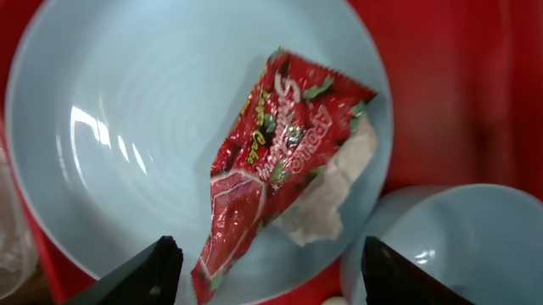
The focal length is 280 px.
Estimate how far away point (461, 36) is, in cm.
16.4
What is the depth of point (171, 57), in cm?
14.5
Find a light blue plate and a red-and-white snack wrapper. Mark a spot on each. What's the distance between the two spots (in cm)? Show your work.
Light blue plate: at (128, 111), depth ≈ 14.6 cm
Red-and-white snack wrapper: at (271, 161), depth ≈ 12.8 cm
Gap in the image plane ≈ 8.1 cm
Depth gap = 14.6 - 12.8 = 1.8 cm
Straight-line distance = √(gap in the image plane² + depth gap²) = √(8.1² + 1.8²) = 8.3 cm
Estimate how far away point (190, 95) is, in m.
0.149
